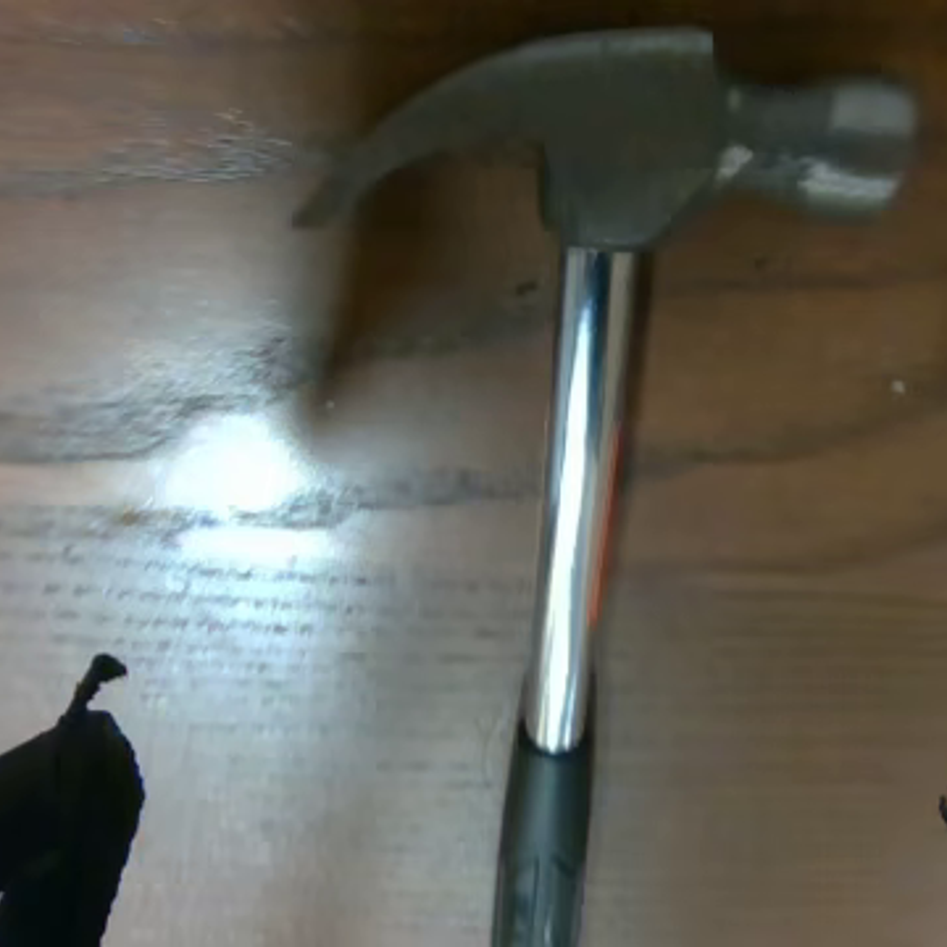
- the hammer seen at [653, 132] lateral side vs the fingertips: right
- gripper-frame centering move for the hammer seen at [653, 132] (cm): right 1.2 and up 6.6
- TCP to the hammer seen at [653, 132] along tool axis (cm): 2.5
